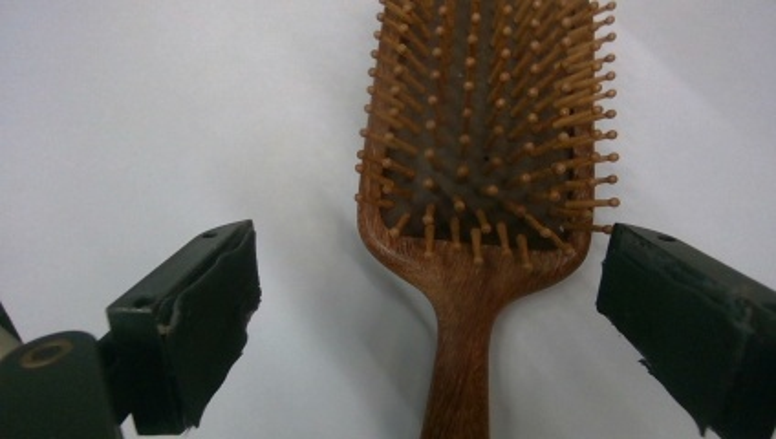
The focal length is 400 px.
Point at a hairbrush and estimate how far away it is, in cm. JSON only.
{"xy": [480, 158], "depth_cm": 13.6}
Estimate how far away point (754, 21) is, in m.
0.169
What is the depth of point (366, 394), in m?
0.142
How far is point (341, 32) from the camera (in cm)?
17.3
